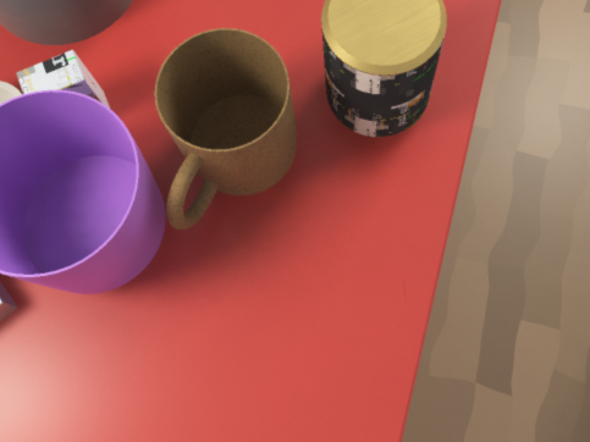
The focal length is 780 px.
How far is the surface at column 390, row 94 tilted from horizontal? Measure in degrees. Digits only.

90

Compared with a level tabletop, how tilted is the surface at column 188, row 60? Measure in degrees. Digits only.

90

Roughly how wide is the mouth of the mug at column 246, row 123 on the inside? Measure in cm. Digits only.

7.7

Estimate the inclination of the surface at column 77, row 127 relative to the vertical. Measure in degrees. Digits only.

4

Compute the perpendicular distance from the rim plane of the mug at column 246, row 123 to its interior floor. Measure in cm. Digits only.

9.4

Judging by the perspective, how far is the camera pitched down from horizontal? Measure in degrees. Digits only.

75

